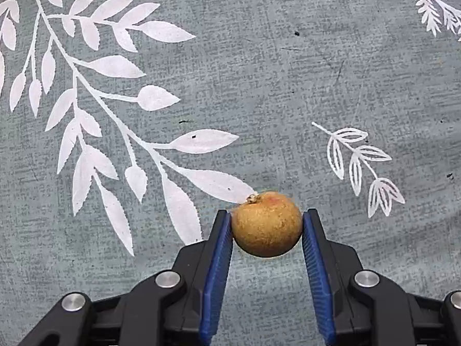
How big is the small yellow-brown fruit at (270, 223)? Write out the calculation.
Physical size ≈ 2.6 cm
Opposite edges: (231, 229), (302, 220)
Apparent size = √((302 - 231)² + (229 - 220)²) = 72 px
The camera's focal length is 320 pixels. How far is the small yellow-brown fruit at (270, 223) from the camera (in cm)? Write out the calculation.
Distance from the camera = focal length × physical size / apparent size = 320 × 2.6 / 72 = 11.6 cm
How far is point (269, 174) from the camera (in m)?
0.191
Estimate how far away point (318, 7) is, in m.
0.221
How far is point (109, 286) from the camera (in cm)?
16.6
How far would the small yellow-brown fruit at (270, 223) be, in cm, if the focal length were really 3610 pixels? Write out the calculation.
Distance from the camera = focal length × physical size / apparent size = 3610 × 2.6 / 72 = 130.4 cm
